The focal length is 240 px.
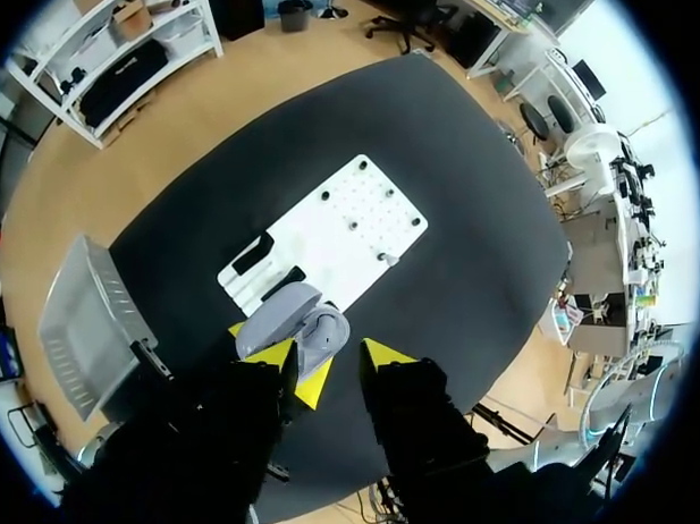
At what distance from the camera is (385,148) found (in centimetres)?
37.4

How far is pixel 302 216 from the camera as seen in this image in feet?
1.101

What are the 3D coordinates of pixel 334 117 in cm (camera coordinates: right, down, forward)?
(-2.5, -25.2, 36.4)

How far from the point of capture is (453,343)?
369mm

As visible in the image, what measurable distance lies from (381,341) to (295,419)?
18.6 cm

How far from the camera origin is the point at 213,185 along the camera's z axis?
0.322 m

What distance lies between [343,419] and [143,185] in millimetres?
1502

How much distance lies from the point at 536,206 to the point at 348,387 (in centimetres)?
56.0

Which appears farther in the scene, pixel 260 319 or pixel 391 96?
pixel 391 96

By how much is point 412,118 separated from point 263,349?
0.458m

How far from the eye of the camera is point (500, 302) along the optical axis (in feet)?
1.290

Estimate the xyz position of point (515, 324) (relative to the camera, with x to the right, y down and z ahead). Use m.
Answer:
(0.343, 0.131, 0.398)

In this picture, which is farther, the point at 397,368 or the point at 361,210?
the point at 361,210

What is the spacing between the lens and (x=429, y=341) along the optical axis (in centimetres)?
36.1

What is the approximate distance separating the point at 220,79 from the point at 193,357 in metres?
1.661

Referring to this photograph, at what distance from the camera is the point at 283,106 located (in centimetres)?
35.1

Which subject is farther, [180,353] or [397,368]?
[180,353]

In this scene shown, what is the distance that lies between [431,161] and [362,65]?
1.437m

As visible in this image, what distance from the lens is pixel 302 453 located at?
0.306m

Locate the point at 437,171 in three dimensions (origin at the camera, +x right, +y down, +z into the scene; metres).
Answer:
(0.158, -0.160, 0.389)

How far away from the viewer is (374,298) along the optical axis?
351mm

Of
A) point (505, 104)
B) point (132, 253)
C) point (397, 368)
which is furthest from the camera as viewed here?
point (505, 104)

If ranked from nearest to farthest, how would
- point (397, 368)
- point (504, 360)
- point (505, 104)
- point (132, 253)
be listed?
point (397, 368) < point (132, 253) < point (504, 360) < point (505, 104)
